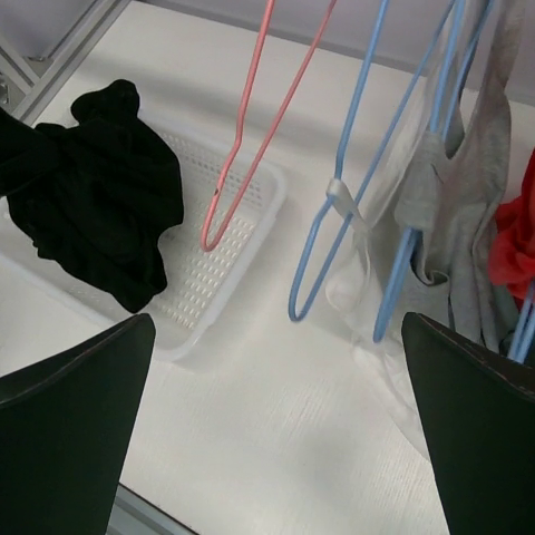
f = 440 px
What left-right shift would put the TCP in line with the cloth at (x=527, y=251) (m)? A rough figure will do.
Answer:
right: 0.13 m
The black garment at (x=96, y=212): still ahead of the fingertips after they advance 0.2 m in the direction they face?
Answer:
yes
How far does the hand need to go straight ahead to be even with the cloth at (x=527, y=251) (m)? A rough figure will do.
Answer:
0.07 m
Looking at the image, does the black garment at (x=96, y=212) sit to the right of the end effector?
Answer:
no
